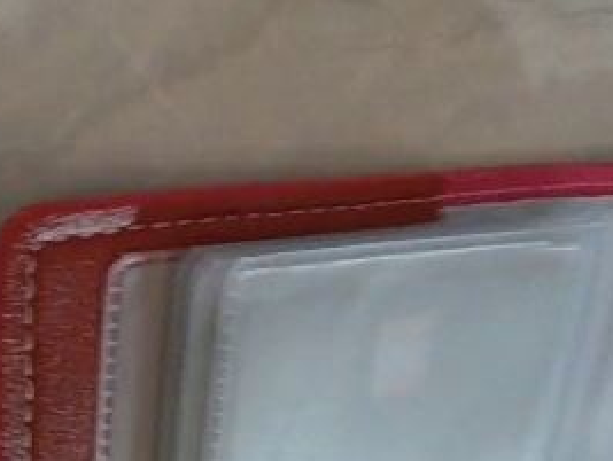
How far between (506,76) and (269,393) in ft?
0.170

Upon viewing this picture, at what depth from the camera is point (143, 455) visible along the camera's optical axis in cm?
10.7

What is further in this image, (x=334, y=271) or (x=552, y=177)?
(x=552, y=177)

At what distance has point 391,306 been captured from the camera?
0.116m

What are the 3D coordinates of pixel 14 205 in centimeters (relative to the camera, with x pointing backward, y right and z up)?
(-9.2, -3.1, 0.3)

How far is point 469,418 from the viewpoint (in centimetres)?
13.0

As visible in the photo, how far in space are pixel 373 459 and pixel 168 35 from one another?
6.3 centimetres

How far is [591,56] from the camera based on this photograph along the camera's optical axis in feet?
0.428

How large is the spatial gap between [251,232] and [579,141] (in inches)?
2.16

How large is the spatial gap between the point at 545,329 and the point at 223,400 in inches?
2.02

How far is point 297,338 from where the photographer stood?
0.110 m

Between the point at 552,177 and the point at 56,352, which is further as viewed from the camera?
the point at 552,177

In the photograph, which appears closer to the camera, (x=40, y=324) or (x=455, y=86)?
(x=40, y=324)

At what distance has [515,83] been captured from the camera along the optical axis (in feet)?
0.409

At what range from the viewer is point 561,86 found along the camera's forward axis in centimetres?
12.9

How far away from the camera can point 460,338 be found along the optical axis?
124 millimetres

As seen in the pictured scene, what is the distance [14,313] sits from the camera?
0.306 feet

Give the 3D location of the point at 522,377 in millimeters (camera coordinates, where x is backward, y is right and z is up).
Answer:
(-134, 30, -21)

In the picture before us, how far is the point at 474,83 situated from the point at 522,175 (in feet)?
0.051

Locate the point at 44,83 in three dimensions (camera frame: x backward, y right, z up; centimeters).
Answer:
(-9.0, -2.7, 1.5)

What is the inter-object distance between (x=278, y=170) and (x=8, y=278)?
35 mm
